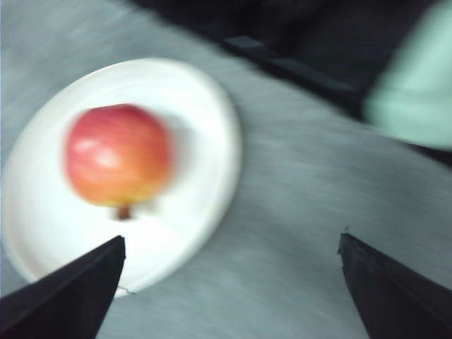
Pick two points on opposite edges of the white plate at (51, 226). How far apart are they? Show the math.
Physical size ≈ 19.8 cm
Opposite edges: (9, 161), (235, 183)
Apparent size = √((235 - 9)² + (183 - 161)²) = 227 px
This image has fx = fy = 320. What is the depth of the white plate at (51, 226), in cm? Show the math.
Depth = focal length · physical size / apparent size = 320 · 19.8 / 227 = 27.9 cm
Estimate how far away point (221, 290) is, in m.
0.229
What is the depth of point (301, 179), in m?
0.244
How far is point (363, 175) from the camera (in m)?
0.235
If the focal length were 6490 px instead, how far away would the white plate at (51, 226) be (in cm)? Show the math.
Depth = focal length · physical size / apparent size = 6490 · 19.8 / 227 = 566.1 cm
